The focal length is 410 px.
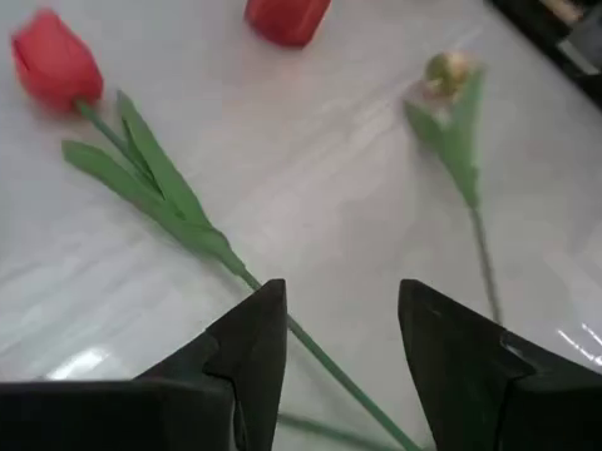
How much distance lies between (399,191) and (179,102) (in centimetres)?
14.6

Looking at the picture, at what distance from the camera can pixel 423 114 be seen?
29.7 cm

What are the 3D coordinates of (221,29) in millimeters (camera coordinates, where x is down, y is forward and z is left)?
(-131, 272, 53)

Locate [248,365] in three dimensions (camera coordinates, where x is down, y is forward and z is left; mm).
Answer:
(22, 65, 8)

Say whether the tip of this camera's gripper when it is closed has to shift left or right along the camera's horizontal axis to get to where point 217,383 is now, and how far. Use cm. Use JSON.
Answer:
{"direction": "left", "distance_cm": 2.3}

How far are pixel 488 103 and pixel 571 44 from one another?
0.177 meters

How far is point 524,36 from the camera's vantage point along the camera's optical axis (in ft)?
1.458

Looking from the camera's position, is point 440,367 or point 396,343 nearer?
point 440,367

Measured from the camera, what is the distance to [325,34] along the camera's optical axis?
31.3 centimetres

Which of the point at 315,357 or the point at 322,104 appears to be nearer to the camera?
the point at 315,357

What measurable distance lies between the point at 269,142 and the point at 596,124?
0.375 m

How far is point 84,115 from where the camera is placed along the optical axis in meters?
0.205

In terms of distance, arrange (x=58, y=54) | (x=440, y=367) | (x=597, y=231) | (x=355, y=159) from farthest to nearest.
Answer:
(x=597, y=231), (x=355, y=159), (x=58, y=54), (x=440, y=367)

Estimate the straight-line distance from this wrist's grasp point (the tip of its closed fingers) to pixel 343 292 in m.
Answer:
0.109

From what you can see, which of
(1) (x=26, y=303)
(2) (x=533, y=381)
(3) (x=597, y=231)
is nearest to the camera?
(2) (x=533, y=381)

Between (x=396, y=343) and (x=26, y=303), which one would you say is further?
(x=396, y=343)

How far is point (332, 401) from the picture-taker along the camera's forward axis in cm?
18.8

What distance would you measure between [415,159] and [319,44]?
0.113 metres

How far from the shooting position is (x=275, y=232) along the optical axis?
21.8 centimetres

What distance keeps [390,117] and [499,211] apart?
0.106 m

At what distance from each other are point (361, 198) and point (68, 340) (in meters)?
0.170

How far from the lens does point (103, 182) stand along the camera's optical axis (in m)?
0.194

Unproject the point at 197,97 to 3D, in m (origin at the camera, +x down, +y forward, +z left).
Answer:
(-0.076, 0.240, 0.061)

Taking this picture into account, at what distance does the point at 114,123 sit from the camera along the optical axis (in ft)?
0.693

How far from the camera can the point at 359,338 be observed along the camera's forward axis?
0.208 m

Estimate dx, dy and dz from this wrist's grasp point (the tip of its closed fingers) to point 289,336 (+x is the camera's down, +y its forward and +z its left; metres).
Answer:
(0.033, 0.086, 0.017)

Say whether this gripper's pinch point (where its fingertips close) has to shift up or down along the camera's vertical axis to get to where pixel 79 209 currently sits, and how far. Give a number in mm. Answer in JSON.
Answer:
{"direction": "up", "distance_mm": 27}
